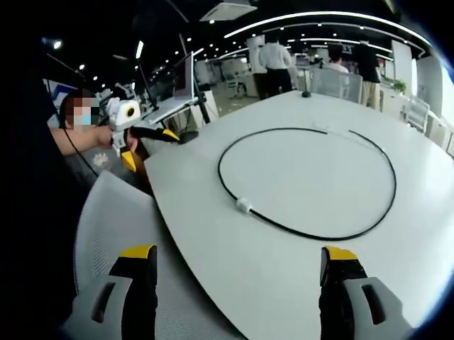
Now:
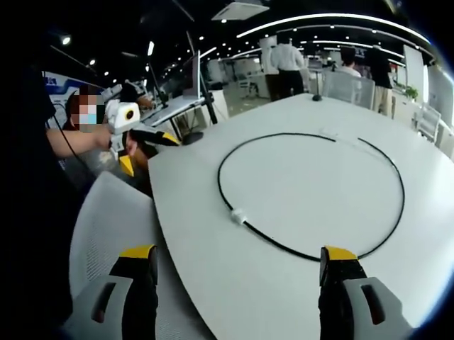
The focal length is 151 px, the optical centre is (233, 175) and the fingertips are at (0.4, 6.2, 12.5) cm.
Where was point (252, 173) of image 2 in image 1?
[252, 166]
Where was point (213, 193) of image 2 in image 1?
[215, 185]
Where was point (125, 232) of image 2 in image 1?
[129, 231]
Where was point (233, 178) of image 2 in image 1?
[233, 171]
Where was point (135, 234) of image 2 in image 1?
[137, 232]
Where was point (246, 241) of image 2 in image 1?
[252, 227]
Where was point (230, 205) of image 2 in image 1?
[233, 195]
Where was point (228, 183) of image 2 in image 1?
[229, 176]
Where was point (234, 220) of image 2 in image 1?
[240, 209]
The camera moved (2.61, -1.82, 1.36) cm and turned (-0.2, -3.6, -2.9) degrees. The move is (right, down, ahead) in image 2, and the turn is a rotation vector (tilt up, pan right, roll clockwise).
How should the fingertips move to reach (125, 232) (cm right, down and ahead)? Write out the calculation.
Match in image 1: (129, 231)
Lens distortion: too large to triangulate
Depth ≈ 24.3 cm
Right of the camera ≈ -22.9 cm
Down from the camera ≈ 12.2 cm
From the fingertips = (right, down, depth) − fingertips = (-22.9, 12.2, 24.3) − (0.4, 6.2, 12.5) = (-23.3, 6.0, 11.8) cm
Between the fingers? no
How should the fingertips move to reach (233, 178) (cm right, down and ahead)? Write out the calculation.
Match in image 1: (233, 171)
Lens distortion: small
Corrected for the turn = (233, 171) rotated by (0.2, 3.6, 2.9) degrees = (243, 171)
Shift in x = 243 − 233 = 10 px
Pixels from centre = 243 − 233 = 10 px
Depth = (focal length × move right − pixels from centre × move ahead) / shift = (151 × 2.61 − 10 × 1.36) / 10 = (394.11 − 13.6) / 10 = 380.51 / 10 = 38.1 cm
Right of the camera = (x − centre x) × depth / focal length = (233 − 233) × 38.1 / 151 = 0.0 cm
Down from the camera = (y − centre y) × depth / focal length = (178 − 175) × 38.1 / 151 = 0.8 cm
From the fingertips = (right, down, depth) − fingertips = (0.0, 0.8, 38.1) − (0.4, 6.2, 12.5) = (-0.4, -5.4, 25.6) cm
Between the fingers? no
